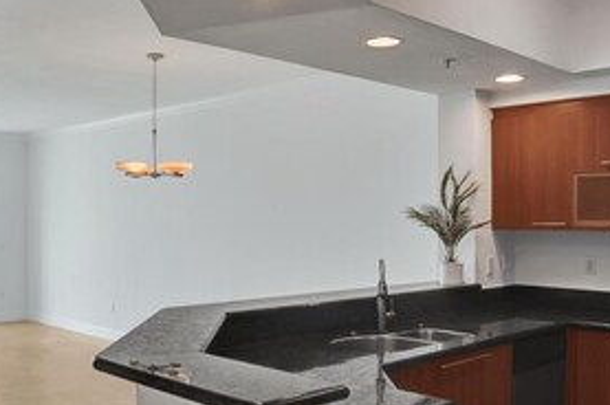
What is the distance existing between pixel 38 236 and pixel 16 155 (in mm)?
1284

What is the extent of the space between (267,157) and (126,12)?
105 inches

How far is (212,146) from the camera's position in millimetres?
7312

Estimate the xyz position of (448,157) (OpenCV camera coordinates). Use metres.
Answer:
(0.92, -0.29, 4.78)

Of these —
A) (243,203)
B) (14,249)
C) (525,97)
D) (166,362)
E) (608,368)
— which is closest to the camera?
(166,362)

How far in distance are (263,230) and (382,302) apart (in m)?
3.40

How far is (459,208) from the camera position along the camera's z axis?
4.55m

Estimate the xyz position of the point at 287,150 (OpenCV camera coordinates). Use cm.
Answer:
(-18, -47, 653)

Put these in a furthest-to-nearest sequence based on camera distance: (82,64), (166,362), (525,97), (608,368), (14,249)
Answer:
1. (14,249)
2. (82,64)
3. (525,97)
4. (608,368)
5. (166,362)

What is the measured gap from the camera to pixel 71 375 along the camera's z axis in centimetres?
666

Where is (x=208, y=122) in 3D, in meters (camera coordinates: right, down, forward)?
(-1.04, -0.84, 7.38)

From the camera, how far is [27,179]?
34.2ft

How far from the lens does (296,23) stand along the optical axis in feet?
10.1

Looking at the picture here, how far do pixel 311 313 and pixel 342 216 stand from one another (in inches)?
100

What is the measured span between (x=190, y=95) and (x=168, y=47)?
1.92 metres

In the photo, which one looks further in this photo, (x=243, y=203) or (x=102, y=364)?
(x=243, y=203)

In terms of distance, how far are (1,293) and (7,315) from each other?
1.15ft

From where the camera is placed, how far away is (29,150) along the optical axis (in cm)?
1041

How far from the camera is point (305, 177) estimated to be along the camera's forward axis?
6.35 m

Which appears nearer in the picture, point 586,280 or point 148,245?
point 586,280

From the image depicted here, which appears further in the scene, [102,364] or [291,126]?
[291,126]

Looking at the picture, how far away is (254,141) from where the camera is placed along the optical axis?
686cm

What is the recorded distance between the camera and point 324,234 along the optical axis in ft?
20.2
